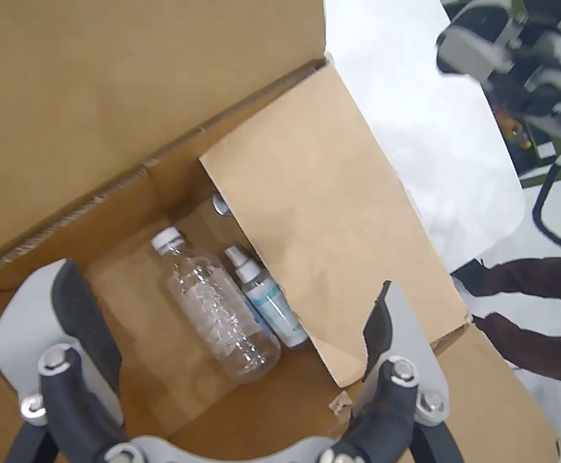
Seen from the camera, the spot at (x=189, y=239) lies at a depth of 34.3 centimetres.
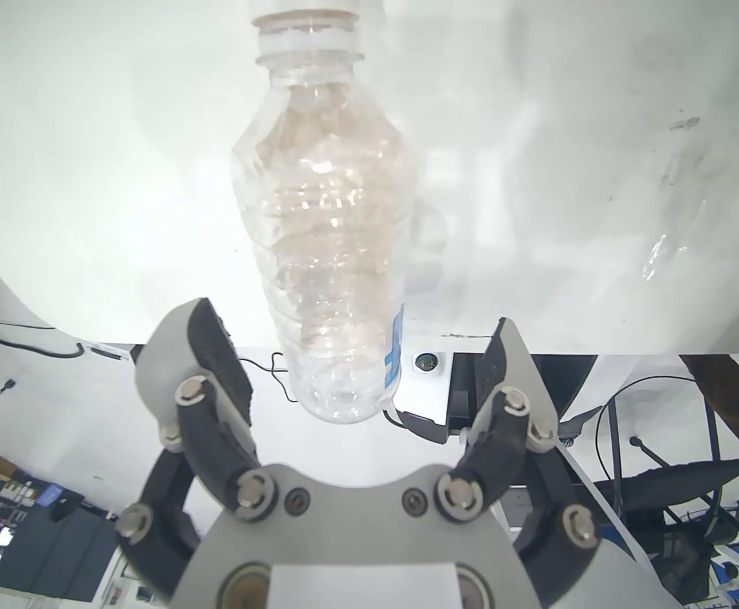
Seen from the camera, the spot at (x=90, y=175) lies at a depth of 13.3 centimetres.
